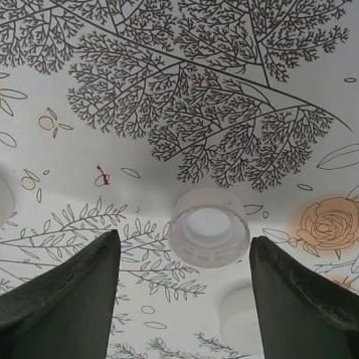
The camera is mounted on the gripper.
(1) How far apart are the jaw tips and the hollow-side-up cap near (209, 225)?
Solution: 0.5 inches
